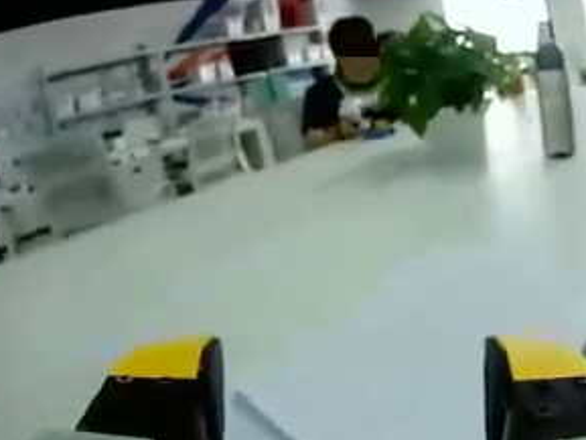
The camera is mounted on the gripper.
Operator: Scanning the image from right to left, is the potted plant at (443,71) passed before the bottle at (552,69)?
Robot: no
Operator: Suppose each object is pasted where the other one was. Is the potted plant now to the right or left of the bottle at (552,69)?
Robot: right
